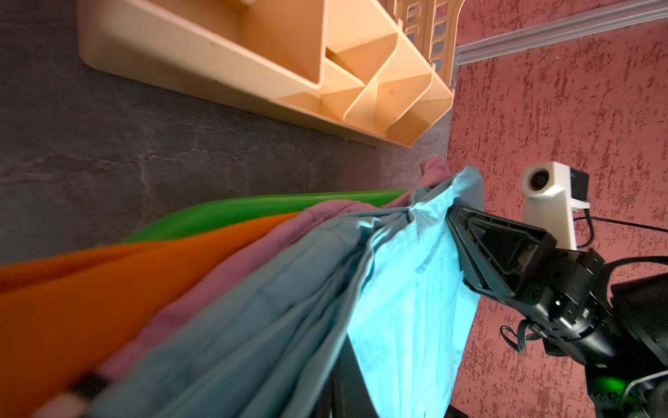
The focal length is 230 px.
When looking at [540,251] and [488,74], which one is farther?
[488,74]

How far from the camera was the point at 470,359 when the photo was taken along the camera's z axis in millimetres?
670

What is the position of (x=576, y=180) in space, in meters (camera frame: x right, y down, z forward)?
(0.244, -0.025, 0.232)

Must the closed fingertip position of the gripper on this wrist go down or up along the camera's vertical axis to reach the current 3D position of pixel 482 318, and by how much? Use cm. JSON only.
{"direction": "down", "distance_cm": 23.9}

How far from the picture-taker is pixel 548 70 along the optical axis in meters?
0.551

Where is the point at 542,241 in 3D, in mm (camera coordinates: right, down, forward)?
(185, 28, 205)

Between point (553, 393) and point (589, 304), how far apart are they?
1.881ft

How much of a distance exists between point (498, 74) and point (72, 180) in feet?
2.688

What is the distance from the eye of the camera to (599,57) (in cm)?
49.8

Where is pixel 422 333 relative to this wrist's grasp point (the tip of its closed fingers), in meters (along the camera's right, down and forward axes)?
(0.077, 0.049, 0.102)

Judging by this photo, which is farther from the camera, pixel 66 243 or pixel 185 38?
pixel 66 243

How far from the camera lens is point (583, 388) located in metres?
0.525

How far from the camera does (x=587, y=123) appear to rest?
0.513 meters

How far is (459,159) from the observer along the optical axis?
67.9 cm

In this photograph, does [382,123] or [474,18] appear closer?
[382,123]

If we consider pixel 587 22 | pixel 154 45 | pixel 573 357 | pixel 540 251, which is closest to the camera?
pixel 154 45

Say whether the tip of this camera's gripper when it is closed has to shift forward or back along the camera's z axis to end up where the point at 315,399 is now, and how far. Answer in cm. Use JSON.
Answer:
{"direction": "back", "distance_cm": 3.3}

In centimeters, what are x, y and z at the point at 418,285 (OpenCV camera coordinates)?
(6.7, 5.7, 18.1)

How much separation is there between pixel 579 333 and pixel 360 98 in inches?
11.71

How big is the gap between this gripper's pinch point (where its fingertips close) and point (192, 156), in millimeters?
148

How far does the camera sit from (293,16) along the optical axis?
0.132 meters

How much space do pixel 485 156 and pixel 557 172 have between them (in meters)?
0.464

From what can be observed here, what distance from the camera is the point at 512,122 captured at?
597 mm

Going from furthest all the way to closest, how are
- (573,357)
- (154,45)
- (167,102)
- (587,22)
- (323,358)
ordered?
(587,22), (573,357), (167,102), (154,45), (323,358)

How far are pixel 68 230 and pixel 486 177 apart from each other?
76.6 centimetres

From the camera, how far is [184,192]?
0.165 meters

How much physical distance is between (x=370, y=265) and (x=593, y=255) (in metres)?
0.217
